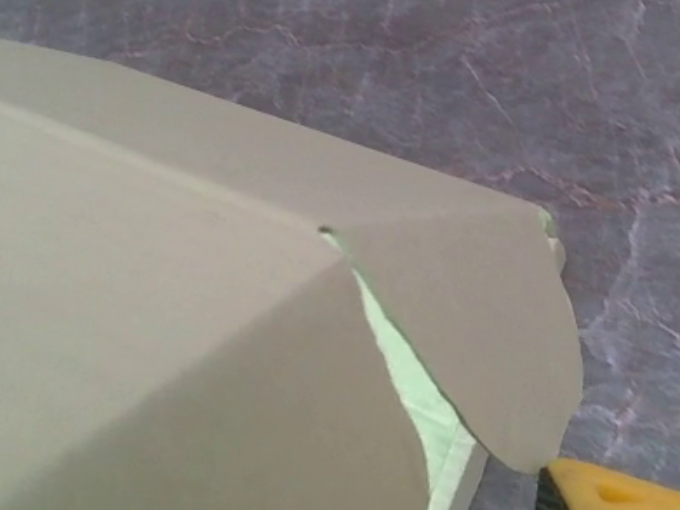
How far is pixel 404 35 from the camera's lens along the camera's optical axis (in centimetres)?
22.0

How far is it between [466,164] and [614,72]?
2.02 inches

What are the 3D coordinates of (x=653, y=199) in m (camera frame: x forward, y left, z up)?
(0.182, -0.088, 0.016)

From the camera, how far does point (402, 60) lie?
219mm

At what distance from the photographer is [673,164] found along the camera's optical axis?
7.13 inches

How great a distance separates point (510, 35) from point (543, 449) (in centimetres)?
14.3

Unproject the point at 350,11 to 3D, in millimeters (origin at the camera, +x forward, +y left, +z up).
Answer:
(229, -4, 83)

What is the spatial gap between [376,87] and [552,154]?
6.2 centimetres

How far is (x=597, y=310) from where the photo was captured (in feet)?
0.604

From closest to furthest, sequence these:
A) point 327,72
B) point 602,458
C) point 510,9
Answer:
point 602,458 < point 510,9 < point 327,72

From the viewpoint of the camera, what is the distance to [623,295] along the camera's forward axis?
0.182 m

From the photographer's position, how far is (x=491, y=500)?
0.619 feet

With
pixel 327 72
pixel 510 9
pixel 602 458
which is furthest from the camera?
pixel 327 72

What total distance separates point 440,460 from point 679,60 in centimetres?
13.2

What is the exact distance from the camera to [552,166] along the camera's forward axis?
0.195 metres

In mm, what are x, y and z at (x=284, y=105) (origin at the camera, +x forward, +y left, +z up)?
(234, 18, 51)

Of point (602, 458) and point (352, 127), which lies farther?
point (352, 127)

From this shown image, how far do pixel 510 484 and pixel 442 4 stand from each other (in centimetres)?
14.9

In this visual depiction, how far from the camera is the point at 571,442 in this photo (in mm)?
182

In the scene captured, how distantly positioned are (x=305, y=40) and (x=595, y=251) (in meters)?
0.121

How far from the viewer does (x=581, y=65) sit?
0.195 metres
